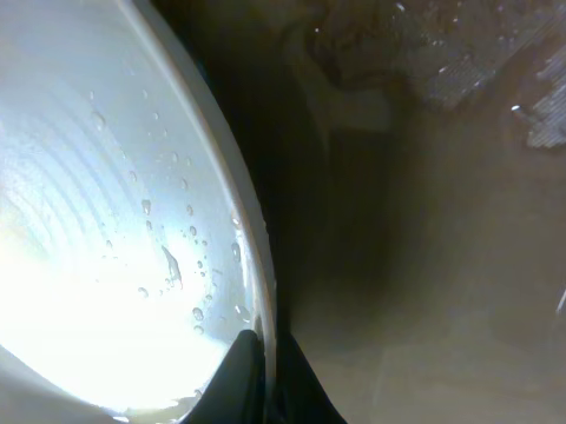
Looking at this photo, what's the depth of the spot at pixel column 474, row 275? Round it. 0.08 m.
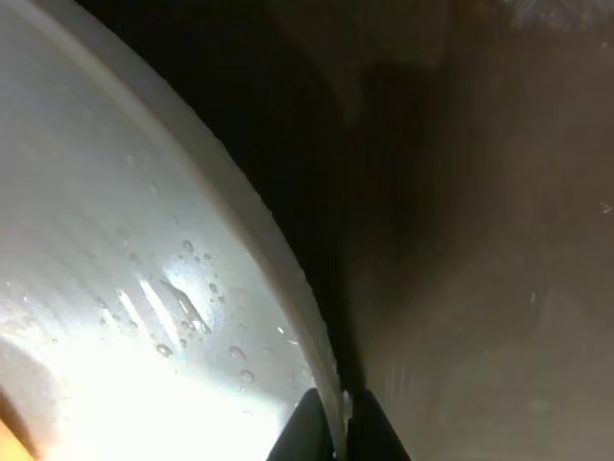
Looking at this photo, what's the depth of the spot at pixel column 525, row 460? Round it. 0.10 m.
